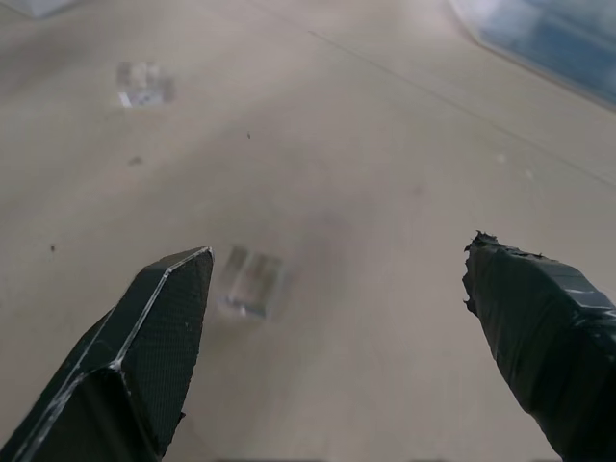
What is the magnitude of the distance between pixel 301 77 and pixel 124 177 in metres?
0.151

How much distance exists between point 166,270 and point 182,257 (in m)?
0.011

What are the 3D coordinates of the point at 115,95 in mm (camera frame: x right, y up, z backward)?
(-124, 90, -252)

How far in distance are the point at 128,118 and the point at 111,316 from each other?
210mm

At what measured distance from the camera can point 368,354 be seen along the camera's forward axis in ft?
0.527

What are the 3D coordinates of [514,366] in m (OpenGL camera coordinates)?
(0.044, -0.028, -0.078)

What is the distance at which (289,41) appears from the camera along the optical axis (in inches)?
12.50

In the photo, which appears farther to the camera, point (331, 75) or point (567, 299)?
point (331, 75)

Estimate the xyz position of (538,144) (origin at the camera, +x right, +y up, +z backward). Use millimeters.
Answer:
(170, 62, -273)

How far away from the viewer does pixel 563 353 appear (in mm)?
65

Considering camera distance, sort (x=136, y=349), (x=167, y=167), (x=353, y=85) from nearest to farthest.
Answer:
(x=136, y=349) → (x=167, y=167) → (x=353, y=85)

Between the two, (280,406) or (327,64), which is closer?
(280,406)

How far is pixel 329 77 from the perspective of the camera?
0.960ft

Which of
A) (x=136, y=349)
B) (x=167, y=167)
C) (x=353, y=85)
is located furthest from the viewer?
(x=353, y=85)

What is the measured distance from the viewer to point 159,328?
2.71 inches

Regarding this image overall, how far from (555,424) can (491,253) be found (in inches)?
1.43

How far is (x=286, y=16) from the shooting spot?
0.342 meters

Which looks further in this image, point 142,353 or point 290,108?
point 290,108

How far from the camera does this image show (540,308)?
0.071m

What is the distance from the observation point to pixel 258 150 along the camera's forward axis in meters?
0.236

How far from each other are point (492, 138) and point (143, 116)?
239 millimetres

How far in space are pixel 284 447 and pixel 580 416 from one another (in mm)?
105

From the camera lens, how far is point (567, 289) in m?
0.067
